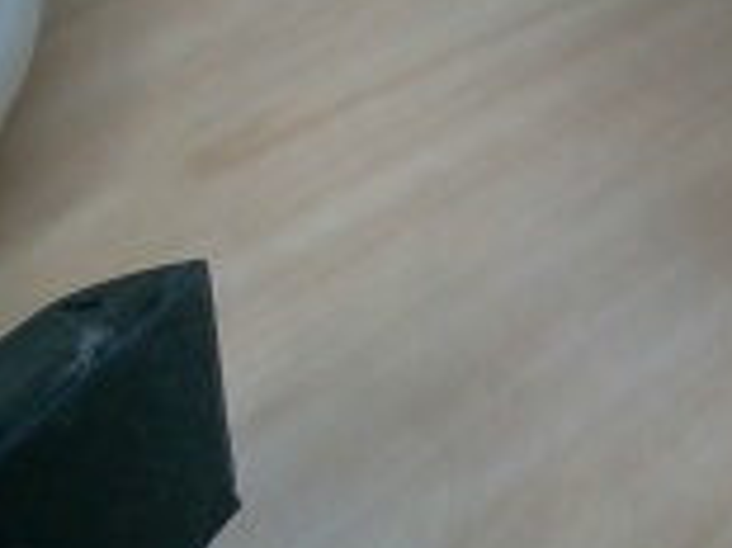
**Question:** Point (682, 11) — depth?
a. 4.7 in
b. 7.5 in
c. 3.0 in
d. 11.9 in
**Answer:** b

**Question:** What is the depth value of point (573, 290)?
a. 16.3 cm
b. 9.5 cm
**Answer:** a

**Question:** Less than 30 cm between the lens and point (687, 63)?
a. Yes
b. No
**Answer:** a

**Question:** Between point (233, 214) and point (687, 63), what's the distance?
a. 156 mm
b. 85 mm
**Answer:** b

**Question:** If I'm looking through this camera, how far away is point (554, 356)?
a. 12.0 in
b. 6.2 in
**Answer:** b

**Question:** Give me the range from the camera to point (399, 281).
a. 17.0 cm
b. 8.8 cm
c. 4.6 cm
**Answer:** a

